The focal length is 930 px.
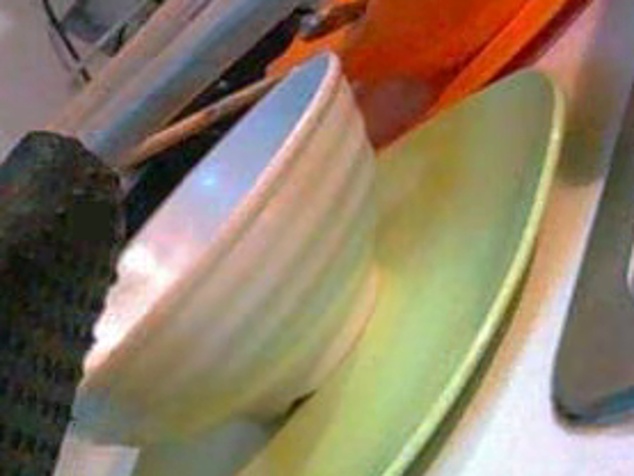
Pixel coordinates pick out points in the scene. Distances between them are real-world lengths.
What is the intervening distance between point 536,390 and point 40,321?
0.143m

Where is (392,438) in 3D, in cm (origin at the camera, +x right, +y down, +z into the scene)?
(1.8, 4.6, 22.0)

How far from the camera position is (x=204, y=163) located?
374mm

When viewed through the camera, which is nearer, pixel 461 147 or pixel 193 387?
pixel 193 387

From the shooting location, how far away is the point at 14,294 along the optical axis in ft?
0.247

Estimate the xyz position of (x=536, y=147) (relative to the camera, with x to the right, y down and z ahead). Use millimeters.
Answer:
(59, -24, 243)

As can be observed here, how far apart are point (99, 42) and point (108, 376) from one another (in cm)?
70.0

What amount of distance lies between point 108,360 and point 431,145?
0.148m

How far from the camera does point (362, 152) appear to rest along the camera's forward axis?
27.7 centimetres

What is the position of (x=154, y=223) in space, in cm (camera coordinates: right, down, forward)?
(-6.5, -0.7, 37.6)

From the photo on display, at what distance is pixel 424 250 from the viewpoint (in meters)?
0.283

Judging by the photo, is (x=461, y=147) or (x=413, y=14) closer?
(x=461, y=147)

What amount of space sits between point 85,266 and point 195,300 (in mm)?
148

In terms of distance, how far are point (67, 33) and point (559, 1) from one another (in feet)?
2.139

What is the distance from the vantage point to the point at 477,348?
21.1 cm

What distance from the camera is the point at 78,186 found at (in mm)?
90

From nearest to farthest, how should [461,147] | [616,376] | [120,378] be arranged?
1. [616,376]
2. [120,378]
3. [461,147]

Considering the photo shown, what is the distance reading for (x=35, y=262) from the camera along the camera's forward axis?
7.9 cm

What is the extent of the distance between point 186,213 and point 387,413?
16.1 cm

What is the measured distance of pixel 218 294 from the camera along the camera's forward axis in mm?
240

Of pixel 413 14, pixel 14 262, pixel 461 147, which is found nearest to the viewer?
pixel 14 262

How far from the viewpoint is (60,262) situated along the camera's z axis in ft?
0.277
